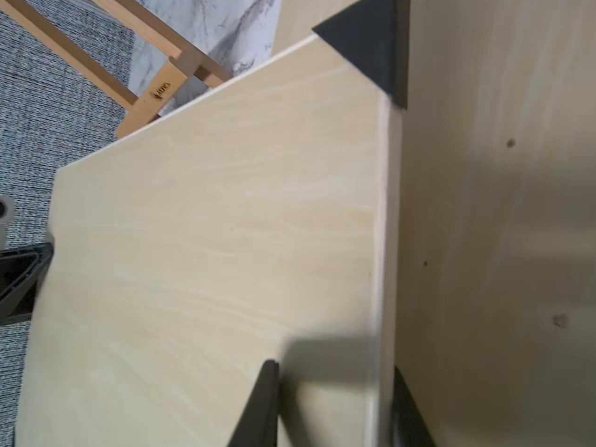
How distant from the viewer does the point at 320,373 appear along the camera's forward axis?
84mm

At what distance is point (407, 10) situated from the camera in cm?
7.9

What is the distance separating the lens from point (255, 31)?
29.9cm

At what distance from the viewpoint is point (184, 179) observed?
0.15 meters

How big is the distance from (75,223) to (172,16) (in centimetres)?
40.4

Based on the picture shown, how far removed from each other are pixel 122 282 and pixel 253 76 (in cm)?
14.1

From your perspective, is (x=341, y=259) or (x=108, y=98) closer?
(x=341, y=259)

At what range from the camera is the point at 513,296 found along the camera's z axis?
106 mm

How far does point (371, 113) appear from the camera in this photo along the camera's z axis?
0.08 m

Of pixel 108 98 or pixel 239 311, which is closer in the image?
pixel 239 311

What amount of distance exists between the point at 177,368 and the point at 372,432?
0.307ft

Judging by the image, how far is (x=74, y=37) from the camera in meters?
0.65

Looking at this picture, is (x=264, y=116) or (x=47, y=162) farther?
(x=47, y=162)

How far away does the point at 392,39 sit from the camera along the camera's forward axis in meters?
0.07

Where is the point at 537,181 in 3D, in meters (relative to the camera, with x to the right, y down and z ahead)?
(0.085, -0.014, 0.102)

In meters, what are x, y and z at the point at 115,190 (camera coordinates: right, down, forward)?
(-0.119, -0.021, 0.222)

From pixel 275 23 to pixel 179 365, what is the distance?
9.90 inches

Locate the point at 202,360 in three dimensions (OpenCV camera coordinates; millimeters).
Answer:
(-35, 47, 125)

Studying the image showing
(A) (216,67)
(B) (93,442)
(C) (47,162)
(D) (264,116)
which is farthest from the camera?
(C) (47,162)

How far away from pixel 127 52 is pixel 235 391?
0.78 m

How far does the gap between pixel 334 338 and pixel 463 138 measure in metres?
0.10

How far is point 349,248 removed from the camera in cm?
8.2

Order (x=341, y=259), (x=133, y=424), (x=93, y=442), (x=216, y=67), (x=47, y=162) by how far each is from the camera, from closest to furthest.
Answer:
(x=341, y=259), (x=133, y=424), (x=93, y=442), (x=216, y=67), (x=47, y=162)
